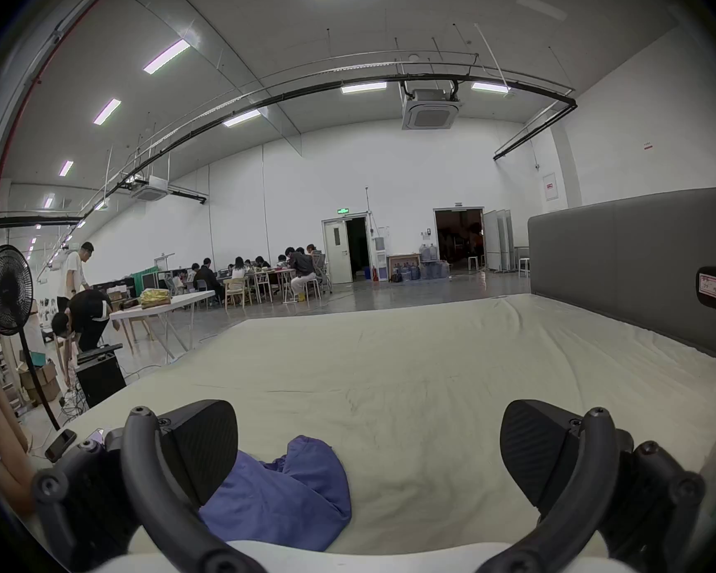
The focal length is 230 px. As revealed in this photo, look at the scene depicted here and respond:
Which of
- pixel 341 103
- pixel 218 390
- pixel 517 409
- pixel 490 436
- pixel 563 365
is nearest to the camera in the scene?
pixel 517 409

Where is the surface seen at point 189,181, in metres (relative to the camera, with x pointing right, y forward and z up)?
(-6.956, 7.490, 4.310)

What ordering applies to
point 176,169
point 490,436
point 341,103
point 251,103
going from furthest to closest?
1. point 176,169
2. point 341,103
3. point 251,103
4. point 490,436

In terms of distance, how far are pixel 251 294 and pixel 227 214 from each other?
3.930 m

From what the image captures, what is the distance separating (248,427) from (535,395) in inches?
25.94

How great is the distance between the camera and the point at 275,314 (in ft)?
13.243

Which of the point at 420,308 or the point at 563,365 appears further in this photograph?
the point at 420,308

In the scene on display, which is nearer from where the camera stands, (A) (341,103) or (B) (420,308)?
(B) (420,308)

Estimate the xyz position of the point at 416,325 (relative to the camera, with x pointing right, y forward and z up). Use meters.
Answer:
(0.270, 1.064, -0.182)

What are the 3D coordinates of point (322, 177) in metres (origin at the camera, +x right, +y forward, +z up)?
(-1.174, 7.046, 3.502)

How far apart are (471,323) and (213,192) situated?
963.6cm

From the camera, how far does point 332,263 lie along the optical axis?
747.4 cm

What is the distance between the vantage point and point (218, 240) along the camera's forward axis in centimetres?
770.4

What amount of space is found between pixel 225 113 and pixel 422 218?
21.540ft

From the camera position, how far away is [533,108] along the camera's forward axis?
470.2 cm

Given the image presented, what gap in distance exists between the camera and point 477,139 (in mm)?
6250

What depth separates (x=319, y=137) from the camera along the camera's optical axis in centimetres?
683.2

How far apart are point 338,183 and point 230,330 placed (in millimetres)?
6728

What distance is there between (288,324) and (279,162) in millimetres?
7629

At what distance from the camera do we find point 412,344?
845 millimetres

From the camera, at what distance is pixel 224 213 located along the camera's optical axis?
7.541 meters

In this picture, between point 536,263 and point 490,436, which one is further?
point 536,263

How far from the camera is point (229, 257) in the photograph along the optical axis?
7745 millimetres
